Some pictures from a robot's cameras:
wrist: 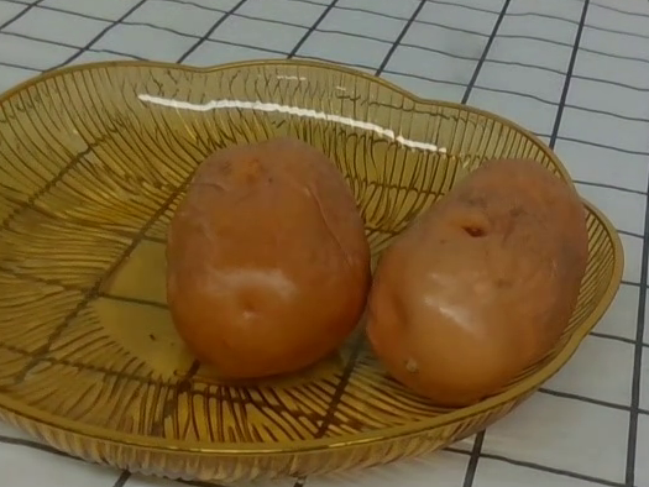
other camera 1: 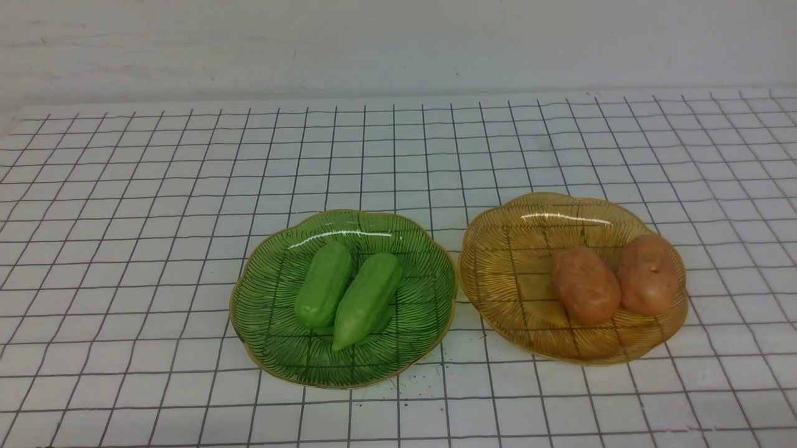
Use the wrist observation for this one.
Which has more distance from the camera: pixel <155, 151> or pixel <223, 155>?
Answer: pixel <155, 151>
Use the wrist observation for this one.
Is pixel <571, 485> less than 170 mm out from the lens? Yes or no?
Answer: No.
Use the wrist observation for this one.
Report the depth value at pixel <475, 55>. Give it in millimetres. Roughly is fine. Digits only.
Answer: 615
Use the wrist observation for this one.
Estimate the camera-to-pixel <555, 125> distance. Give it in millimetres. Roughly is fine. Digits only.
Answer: 547
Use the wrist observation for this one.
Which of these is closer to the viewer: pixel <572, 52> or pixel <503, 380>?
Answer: pixel <503, 380>
